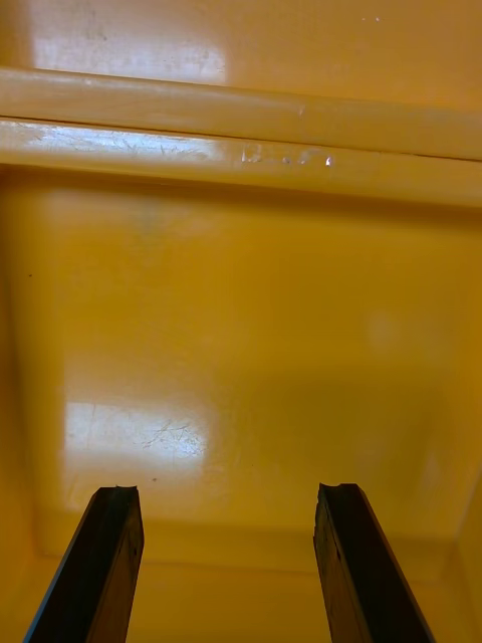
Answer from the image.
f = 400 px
camera depth of the surface at <129, 266> (m) = 0.215
the surface at <297, 467> observed depth (m) = 0.258
measured depth of the surface at <312, 526> (m) = 0.274
the surface at <132, 250>–the surface at <129, 266> distance (m) = 0.009
the surface at <73, 19> depth (from camera) (m) = 0.178
depth of the surface at <34, 32> (m) = 0.180
est. distance the surface at <123, 287> to the surface at <312, 526> (m) = 0.209
